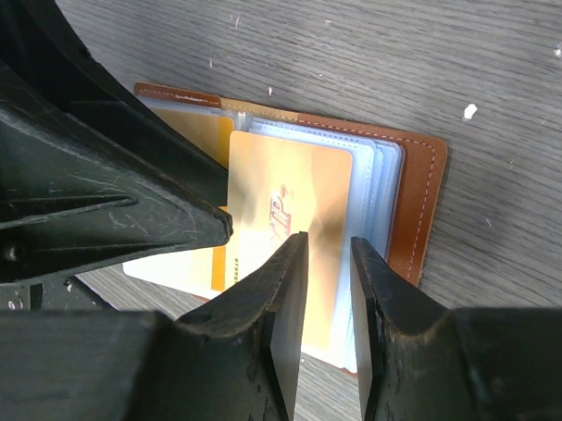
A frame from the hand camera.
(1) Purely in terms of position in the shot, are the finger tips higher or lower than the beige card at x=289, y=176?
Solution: Lower
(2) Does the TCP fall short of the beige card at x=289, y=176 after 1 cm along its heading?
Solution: Yep
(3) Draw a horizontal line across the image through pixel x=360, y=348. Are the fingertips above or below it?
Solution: Above
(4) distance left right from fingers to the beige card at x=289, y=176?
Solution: Left by 14 mm
